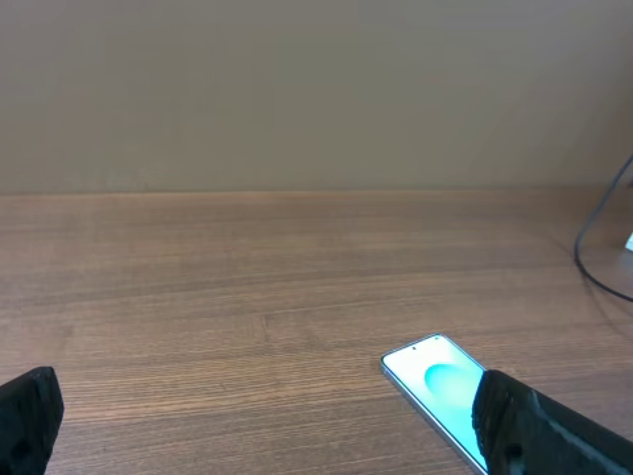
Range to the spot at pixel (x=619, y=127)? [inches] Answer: That's 29.8 inches.
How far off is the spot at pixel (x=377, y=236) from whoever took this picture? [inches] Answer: The spot at pixel (x=377, y=236) sits about 21.2 inches away.
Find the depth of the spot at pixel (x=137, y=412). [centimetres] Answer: About 27.8 centimetres from the camera.
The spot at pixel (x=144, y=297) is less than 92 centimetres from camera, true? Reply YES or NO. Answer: YES
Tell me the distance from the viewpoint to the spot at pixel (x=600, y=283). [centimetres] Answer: I'd estimate 50.1 centimetres.
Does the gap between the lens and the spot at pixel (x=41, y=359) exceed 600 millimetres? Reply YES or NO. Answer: NO
